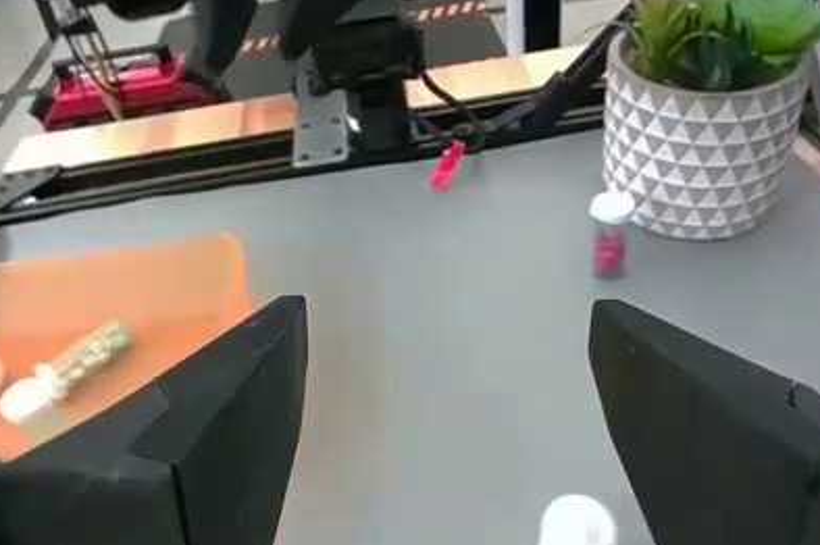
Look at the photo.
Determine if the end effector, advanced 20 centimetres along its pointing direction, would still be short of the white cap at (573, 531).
nope
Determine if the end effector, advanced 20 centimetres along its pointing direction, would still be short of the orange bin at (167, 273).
yep
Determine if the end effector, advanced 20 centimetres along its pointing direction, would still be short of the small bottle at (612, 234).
yep
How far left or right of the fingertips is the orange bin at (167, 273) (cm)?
17.1 centimetres left or so.
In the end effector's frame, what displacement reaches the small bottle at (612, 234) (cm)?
Move the gripper 13.9 centimetres right, 11.6 centimetres down and 32.6 centimetres forward.
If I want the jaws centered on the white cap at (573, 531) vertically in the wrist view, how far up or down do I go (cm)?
Moving 17.3 centimetres down aligns it.
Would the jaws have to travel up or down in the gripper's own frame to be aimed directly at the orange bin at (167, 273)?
In the tool frame, pointing straight at the orange bin at (167, 273) requires the gripper to move down.
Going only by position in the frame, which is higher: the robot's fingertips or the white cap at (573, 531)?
In the frame, the robot's fingertips appear higher than the white cap at (573, 531).
